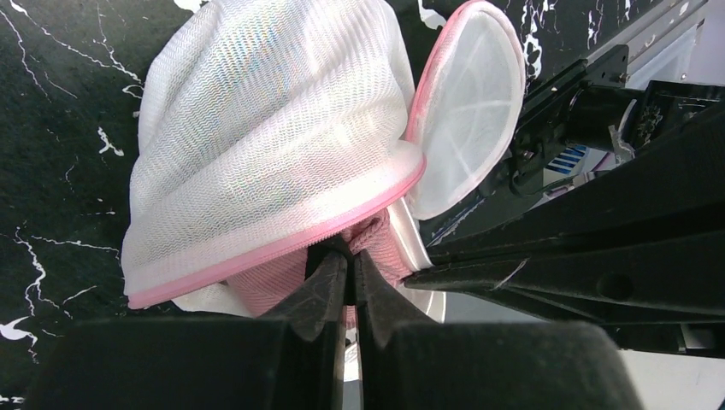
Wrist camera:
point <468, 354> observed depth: 0.032 meters
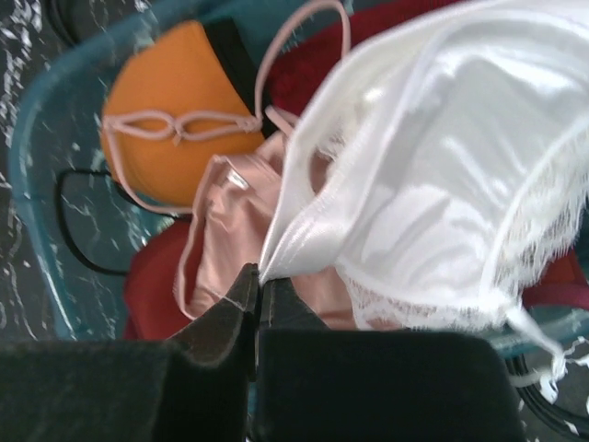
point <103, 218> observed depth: 0.352 meters
